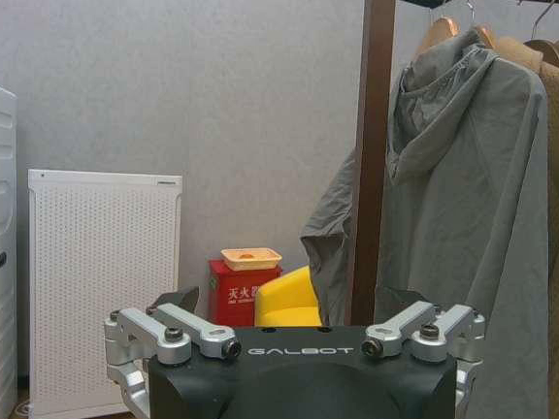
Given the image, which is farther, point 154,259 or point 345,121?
point 345,121

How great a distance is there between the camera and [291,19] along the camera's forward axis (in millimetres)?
2082

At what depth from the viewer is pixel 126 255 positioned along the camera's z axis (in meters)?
1.456

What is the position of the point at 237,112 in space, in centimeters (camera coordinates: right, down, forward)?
(-22.6, -52.3, 203.7)

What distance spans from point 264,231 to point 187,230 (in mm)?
445

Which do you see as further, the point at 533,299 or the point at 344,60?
the point at 344,60

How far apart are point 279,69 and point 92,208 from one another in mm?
1253

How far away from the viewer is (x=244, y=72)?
2.019 m

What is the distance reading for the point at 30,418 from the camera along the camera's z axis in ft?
4.540

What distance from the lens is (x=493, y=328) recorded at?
16.36 inches

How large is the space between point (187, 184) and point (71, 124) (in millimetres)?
599

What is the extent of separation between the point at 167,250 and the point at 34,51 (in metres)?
1.067

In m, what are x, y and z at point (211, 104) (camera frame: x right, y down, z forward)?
(-0.356, -0.548, 1.972)

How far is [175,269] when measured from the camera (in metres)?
1.539

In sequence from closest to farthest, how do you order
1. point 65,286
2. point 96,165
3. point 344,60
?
1. point 65,286
2. point 96,165
3. point 344,60

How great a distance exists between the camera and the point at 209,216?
205.4 cm

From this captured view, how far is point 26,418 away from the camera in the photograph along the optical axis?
1480 mm

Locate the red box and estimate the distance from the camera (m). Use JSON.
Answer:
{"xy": [230, 293], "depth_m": 1.581}
